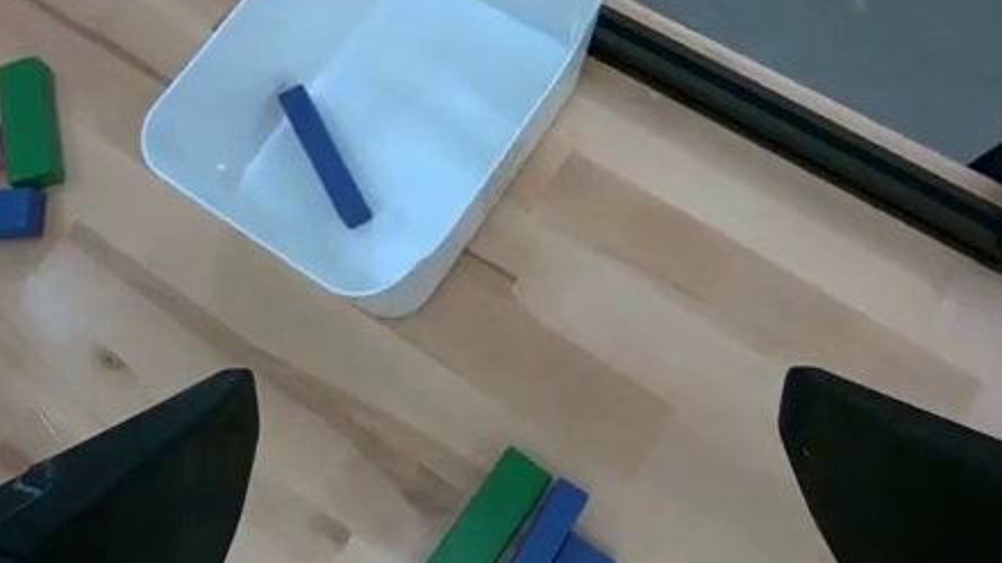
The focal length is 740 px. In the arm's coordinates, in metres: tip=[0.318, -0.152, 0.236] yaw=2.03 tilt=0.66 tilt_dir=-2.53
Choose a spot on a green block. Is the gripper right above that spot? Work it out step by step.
Green block: pixel (503, 502)
Where the gripper would land: (553, 473)
Gap right in the image: about -0.022 m
Gap up in the image: about -0.013 m
Image right, in the arm's axes = (cos(yaw), sin(yaw)) = (cos(2.03), sin(2.03)) = (-0.443, 0.896)
Image up, in the arm's axes = (-sin(yaw), cos(yaw)) = (-0.896, -0.443)
Move = gap right * image right + gap up * image up = -0.022 * (-0.443, 0.896) + (-0.013) * (-0.896, -0.443) = (0.021, -0.014) m
Target = tip + move = (0.318, -0.152) + (0.021, -0.014) = (0.339, -0.166) m
Distance to move = sqrt(0.021^2 + (-0.014)^2) = 0.025 m
Lined up (within 0.02 m)? 0.025 >= 0.02, so no
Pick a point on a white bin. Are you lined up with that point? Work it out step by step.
White bin: pixel (407, 17)
Where the gripper would land: (553, 473)
Gap right in the image: about -0.072 m
Gap up in the image: about 0.247 m
Image right, in the arm's axes = (cos(yaw), sin(yaw)) = (cos(2.03), sin(2.03)) = (-0.443, 0.896)
Image up, in the arm's axes = (-sin(yaw), cos(yaw)) = (-0.896, -0.443)
Move = gap right * image right + gap up * image up = -0.072 * (-0.443, 0.896) + 0.247 * (-0.896, -0.443) = (-0.189, -0.174) m
Target = tip + move = (0.318, -0.152) + (-0.189, -0.174) = (0.129, -0.326) m
Distance to move = sqrt((-0.189)^2 + (-0.174)^2) = 0.257 m
Lined up (within 0.02 m)? 0.257 >= 0.02, so no
